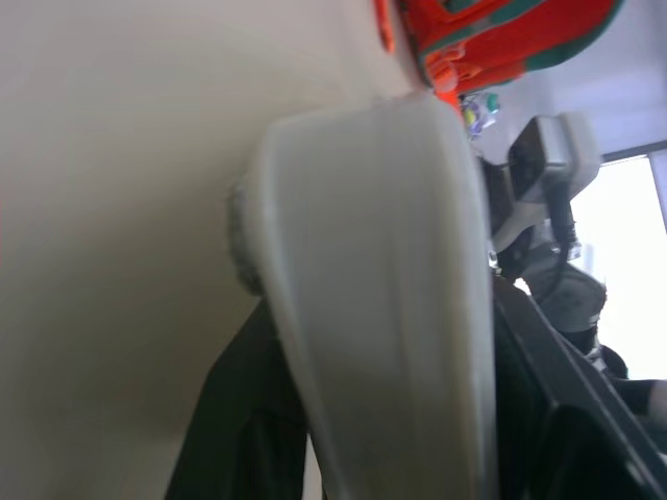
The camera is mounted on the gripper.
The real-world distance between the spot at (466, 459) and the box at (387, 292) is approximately 2.8 cm.
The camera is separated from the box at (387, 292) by 5.7 cm.
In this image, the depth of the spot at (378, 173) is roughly 5.9 cm.
